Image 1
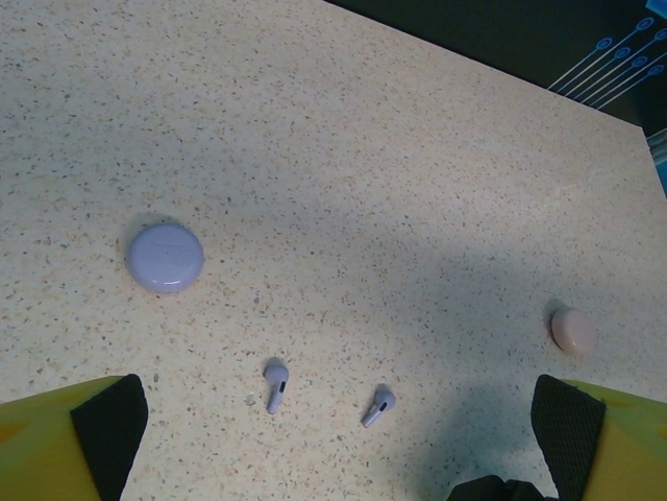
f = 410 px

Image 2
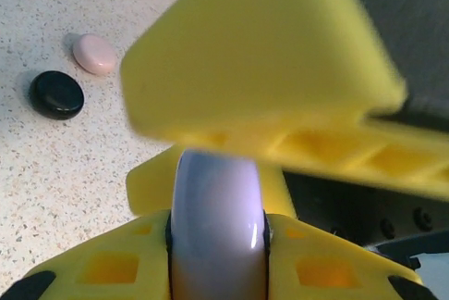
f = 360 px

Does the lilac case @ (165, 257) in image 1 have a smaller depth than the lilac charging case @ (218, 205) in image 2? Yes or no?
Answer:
no
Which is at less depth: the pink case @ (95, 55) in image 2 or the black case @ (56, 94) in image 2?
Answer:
the black case
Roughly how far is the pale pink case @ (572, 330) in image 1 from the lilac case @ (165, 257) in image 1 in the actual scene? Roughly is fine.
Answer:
15 in
